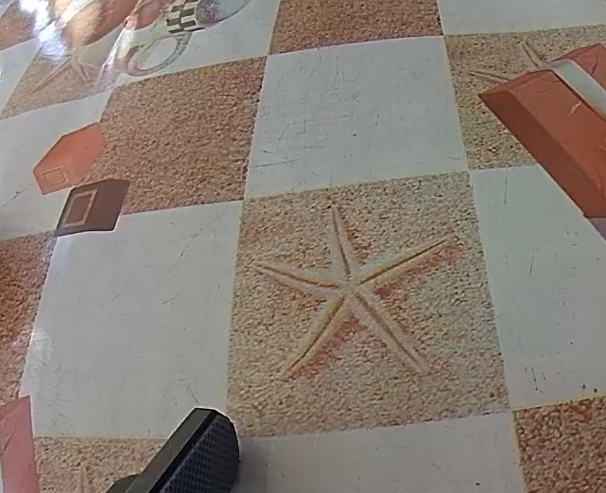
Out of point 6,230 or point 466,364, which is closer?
point 466,364

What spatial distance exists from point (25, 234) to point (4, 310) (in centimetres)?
2.8

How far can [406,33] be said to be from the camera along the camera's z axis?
0.631 feet

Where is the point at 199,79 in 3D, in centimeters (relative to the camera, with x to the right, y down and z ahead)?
(-4.0, -5.8, 20.2)

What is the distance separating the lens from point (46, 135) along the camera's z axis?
0.208 metres

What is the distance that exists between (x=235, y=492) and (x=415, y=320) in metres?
0.055

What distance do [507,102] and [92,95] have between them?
0.511 ft

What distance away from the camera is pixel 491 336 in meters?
0.120

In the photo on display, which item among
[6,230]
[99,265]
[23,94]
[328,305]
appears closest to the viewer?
[328,305]

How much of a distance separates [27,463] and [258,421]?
0.065 meters

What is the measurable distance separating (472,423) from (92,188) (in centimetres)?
13.6

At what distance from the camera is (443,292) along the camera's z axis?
0.130 meters

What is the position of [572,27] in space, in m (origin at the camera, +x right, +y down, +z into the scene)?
(0.090, -0.078, 0.177)

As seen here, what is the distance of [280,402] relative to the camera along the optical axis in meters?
0.124

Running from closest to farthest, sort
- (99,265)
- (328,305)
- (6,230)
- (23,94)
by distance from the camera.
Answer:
(328,305), (99,265), (6,230), (23,94)

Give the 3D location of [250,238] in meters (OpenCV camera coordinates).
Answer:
(-0.014, -0.002, 0.153)

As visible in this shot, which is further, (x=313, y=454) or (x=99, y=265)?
(x=99, y=265)

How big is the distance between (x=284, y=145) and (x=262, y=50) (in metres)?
0.054

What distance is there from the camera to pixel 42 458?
130 millimetres

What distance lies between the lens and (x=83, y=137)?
0.200m

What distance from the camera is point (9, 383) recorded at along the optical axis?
0.477ft

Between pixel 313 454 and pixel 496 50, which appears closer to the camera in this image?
pixel 313 454

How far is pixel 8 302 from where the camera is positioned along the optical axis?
163 millimetres
